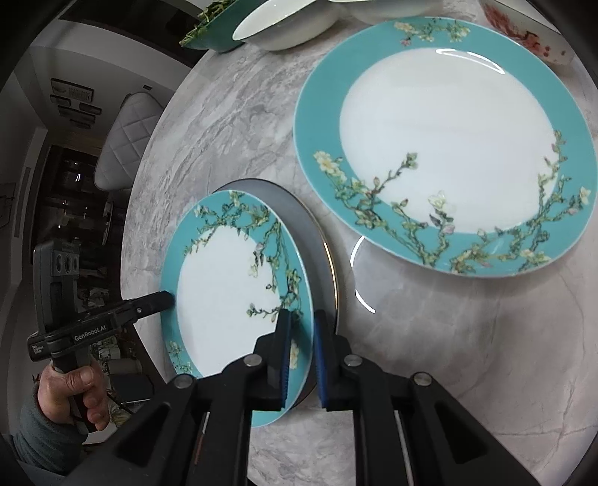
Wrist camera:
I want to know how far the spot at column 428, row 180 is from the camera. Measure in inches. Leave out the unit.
4.6
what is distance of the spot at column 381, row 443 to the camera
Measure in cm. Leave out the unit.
4.0
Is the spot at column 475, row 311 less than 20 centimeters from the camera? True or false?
True.
